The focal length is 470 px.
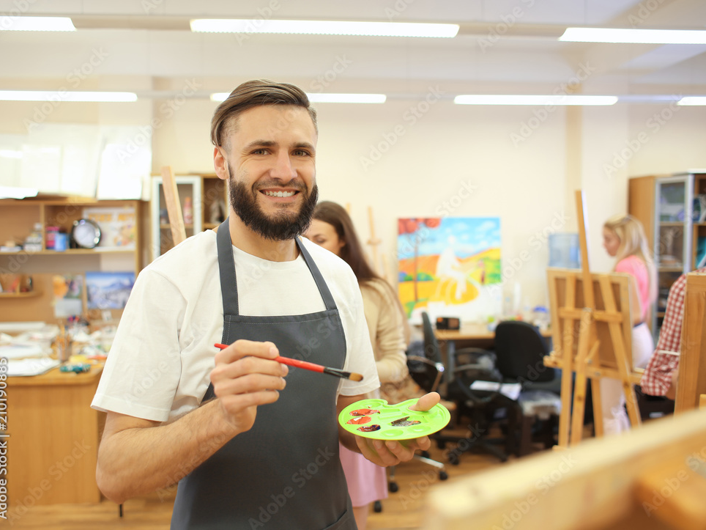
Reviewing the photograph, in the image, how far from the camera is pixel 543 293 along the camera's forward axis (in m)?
6.19

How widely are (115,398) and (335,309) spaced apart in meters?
0.59

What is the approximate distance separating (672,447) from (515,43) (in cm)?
654

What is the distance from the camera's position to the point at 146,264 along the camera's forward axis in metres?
5.71

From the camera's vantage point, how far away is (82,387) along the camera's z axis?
3.35 metres

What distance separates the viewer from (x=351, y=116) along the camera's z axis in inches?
235

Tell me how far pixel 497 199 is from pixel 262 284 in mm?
5421

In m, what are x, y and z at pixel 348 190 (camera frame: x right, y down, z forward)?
(-0.05, -0.93, 5.98)

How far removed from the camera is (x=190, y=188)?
5.54m

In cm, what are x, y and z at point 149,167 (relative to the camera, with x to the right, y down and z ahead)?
(-236, -113, 549)

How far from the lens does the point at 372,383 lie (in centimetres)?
147

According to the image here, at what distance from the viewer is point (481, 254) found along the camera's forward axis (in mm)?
6040

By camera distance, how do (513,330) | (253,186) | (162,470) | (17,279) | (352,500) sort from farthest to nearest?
(17,279)
(513,330)
(352,500)
(253,186)
(162,470)

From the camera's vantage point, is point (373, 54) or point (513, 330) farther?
point (373, 54)

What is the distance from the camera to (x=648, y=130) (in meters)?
6.25

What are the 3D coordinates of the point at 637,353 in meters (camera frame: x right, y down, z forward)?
(2.06, 0.64, 3.44)

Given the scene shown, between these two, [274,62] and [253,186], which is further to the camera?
[274,62]

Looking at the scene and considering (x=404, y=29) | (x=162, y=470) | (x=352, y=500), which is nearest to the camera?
(x=162, y=470)

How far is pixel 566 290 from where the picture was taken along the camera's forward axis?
319cm

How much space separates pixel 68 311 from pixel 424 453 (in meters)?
4.27

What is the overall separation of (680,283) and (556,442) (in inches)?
96.4

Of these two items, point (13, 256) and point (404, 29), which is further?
point (13, 256)

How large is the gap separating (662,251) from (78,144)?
7098 millimetres
